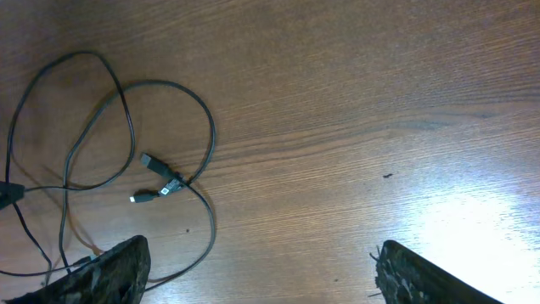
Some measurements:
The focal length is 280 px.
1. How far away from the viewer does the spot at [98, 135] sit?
Approximately 13.8 inches.
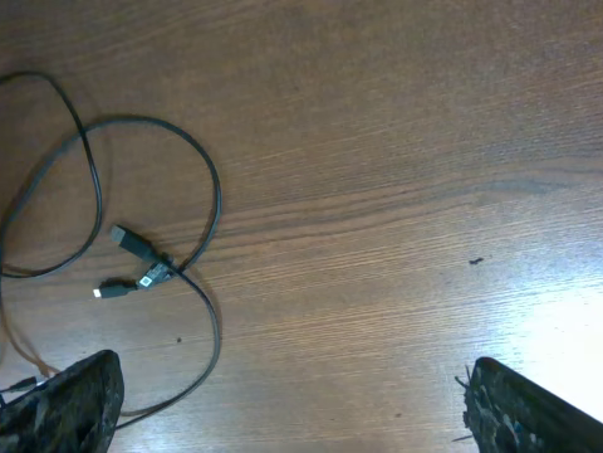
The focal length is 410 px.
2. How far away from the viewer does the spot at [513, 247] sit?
Approximately 11.8 inches.
